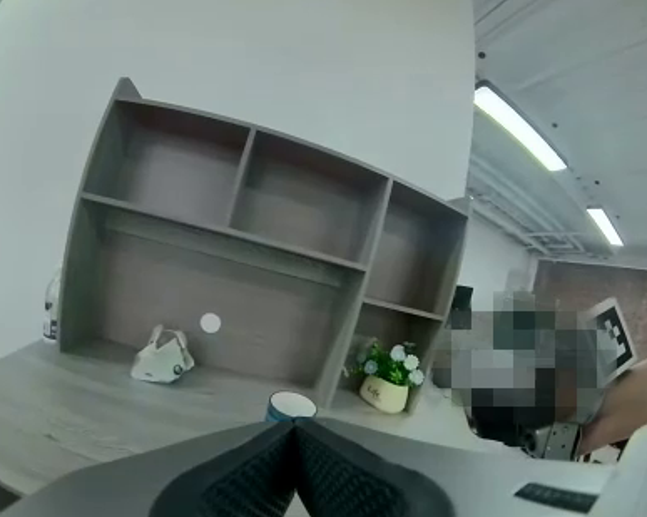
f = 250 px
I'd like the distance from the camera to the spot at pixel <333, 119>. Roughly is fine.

666 mm

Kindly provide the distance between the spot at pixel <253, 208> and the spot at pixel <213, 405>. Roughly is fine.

455 mm

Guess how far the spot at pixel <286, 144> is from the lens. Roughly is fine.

516 mm

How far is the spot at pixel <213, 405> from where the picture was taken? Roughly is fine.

416 mm

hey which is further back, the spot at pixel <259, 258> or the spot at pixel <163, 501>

the spot at pixel <259, 258>

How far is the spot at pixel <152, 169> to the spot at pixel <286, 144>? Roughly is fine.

335 mm

